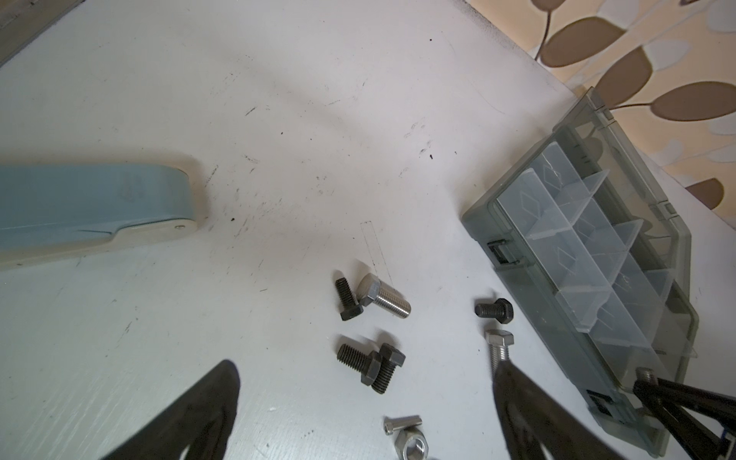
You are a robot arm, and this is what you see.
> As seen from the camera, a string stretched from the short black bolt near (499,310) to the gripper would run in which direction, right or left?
left
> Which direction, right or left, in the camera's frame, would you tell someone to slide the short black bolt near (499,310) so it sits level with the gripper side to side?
left
